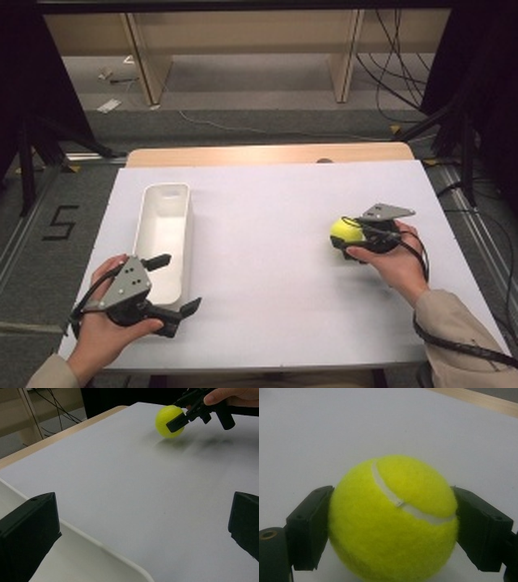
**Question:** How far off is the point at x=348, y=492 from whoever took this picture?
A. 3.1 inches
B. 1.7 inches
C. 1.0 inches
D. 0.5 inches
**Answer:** A. 3.1 inches

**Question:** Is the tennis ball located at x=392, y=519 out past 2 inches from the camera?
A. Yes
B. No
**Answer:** A. Yes

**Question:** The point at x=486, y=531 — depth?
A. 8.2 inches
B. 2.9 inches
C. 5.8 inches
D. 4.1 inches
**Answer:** B. 2.9 inches

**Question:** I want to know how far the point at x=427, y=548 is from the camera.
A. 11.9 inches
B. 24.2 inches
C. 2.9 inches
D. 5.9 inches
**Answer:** C. 2.9 inches

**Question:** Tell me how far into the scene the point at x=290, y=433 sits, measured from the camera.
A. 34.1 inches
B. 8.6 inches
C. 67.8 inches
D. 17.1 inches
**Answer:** B. 8.6 inches

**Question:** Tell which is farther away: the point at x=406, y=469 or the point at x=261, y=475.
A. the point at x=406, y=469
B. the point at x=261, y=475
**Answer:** B. the point at x=261, y=475

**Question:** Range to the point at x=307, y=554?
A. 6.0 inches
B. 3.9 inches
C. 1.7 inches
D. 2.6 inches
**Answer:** D. 2.6 inches

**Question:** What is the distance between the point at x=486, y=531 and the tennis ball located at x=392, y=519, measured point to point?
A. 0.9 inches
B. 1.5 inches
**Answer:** B. 1.5 inches

